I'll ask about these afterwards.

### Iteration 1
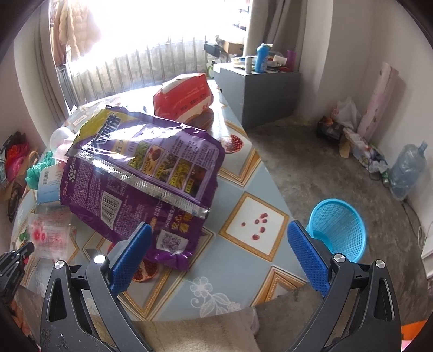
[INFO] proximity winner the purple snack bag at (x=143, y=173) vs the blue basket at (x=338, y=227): the purple snack bag
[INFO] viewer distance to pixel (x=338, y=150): 98.8 cm

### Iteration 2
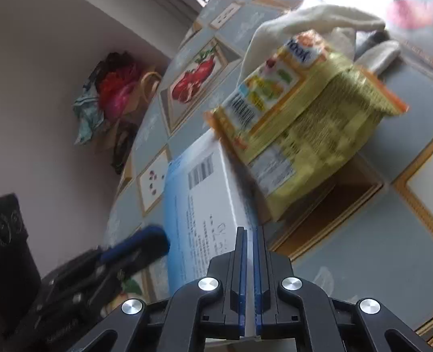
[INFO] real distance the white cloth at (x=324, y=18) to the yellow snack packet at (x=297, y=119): 8.7 cm
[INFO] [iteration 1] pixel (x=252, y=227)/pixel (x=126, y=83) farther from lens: pixel (x=126, y=83)
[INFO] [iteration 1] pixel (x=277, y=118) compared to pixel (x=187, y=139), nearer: pixel (x=187, y=139)
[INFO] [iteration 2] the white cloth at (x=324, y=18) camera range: 13.6 cm
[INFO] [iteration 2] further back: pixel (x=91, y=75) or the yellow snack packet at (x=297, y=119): pixel (x=91, y=75)
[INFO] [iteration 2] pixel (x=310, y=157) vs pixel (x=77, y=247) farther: pixel (x=77, y=247)
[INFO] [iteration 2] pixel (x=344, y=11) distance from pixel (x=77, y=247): 143.8 cm
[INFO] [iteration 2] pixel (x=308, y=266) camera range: 12.0 cm
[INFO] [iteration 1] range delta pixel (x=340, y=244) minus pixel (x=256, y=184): 28.2 cm
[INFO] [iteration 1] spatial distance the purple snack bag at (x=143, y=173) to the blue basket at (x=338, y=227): 68.6 cm
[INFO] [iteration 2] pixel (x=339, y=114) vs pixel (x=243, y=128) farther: pixel (x=243, y=128)
